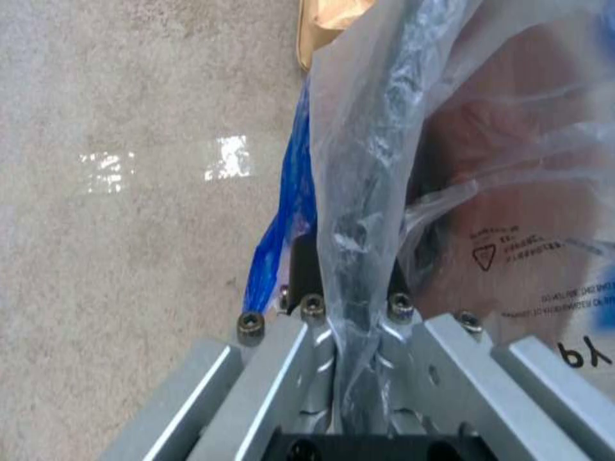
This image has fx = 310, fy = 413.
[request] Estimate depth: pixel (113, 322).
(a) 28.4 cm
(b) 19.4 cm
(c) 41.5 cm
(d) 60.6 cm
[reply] (c)
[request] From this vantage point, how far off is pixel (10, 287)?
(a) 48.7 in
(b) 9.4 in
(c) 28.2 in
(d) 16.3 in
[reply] (d)
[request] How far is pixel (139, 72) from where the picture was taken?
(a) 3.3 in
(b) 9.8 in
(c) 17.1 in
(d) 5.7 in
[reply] (c)
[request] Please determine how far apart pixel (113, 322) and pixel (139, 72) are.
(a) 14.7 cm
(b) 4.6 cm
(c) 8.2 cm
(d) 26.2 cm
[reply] (d)
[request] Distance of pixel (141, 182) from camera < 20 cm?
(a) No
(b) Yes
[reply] (a)
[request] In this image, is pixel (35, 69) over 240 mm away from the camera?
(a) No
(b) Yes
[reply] (b)
